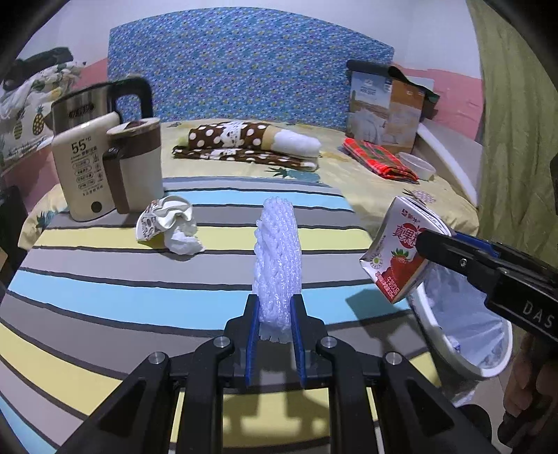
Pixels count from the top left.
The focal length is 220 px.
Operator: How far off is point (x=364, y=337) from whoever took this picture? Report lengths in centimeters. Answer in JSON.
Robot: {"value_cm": 18.1}
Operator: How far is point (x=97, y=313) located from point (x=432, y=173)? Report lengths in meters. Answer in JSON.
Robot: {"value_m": 1.347}
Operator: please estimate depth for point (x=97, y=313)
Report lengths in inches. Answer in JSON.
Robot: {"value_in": 6.1}
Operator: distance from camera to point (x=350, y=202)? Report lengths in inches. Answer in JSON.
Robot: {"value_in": 21.8}
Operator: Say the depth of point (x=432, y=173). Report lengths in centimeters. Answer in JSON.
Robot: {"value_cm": 89.2}
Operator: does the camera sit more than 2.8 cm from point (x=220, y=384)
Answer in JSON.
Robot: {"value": true}
